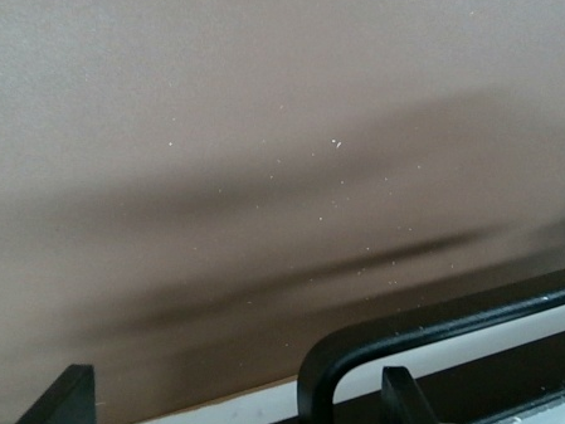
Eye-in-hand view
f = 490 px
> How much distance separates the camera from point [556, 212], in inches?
approximately 14.8 in
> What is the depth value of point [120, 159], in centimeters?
approximately 25.7 cm
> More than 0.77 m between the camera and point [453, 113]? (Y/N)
N
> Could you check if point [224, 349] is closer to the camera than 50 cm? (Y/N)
Y
